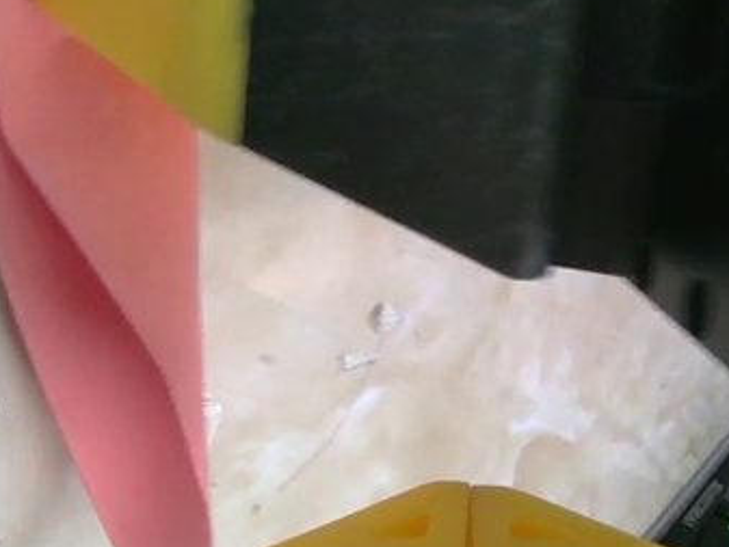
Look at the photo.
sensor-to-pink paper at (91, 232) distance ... 4.8 inches
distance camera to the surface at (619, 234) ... 3.5 inches
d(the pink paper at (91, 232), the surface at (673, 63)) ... 3.2 inches
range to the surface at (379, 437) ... 7.3 inches
